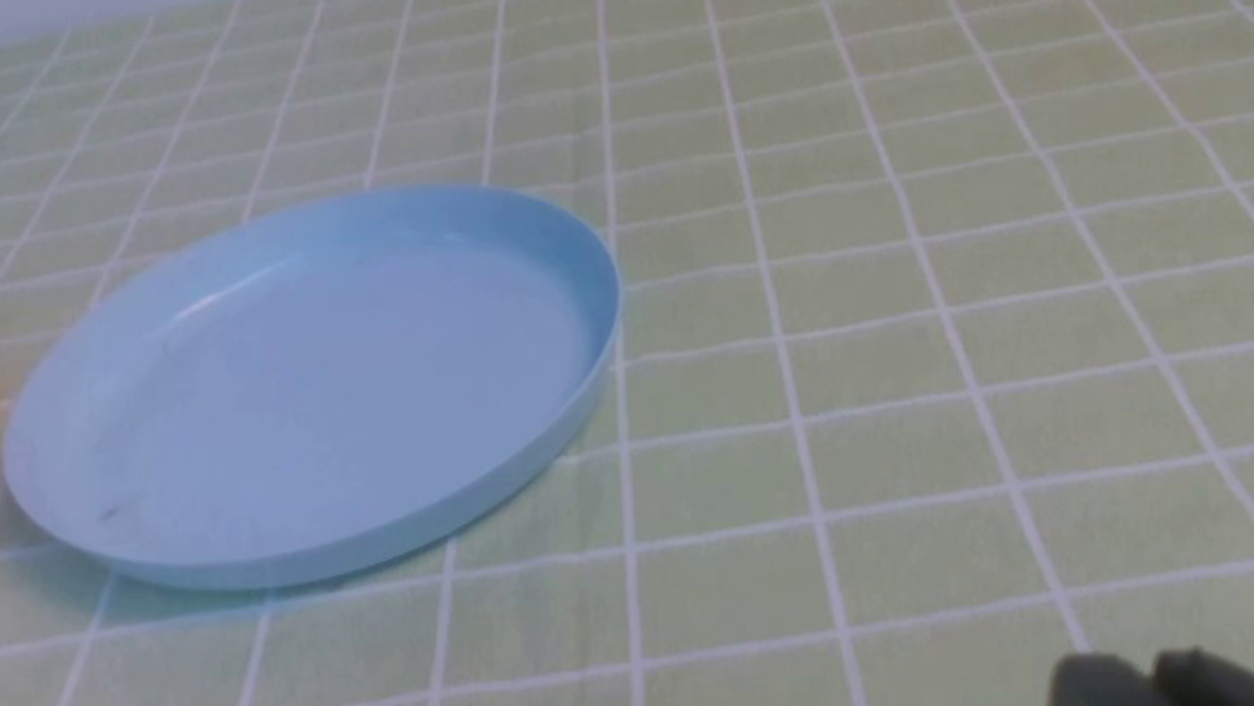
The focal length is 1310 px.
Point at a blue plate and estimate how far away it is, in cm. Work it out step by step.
Location: (321, 384)
Edges: (13, 499), (619, 287)
Apparent span = sqrt((619 - 13)**2 + (499 - 287)**2) = 642 px
Real span ~ 18.0 cm
Distance = focal length * real span / apparent span = 1310 * 18.0 / 642 = 36.7 cm
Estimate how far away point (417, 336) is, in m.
0.415
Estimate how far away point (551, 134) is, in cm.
50.8
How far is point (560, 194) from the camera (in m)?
0.473
